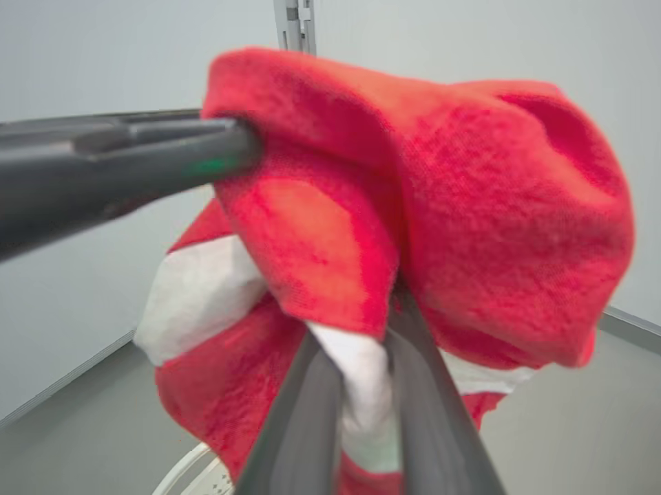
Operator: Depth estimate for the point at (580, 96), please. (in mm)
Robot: 436 millimeters
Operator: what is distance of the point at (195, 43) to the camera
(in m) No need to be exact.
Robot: 0.50 meters
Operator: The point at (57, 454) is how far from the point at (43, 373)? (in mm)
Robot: 128 millimeters
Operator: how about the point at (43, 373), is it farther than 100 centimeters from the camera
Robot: no
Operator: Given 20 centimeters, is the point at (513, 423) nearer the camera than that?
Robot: no
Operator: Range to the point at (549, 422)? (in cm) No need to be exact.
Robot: 50 centimeters
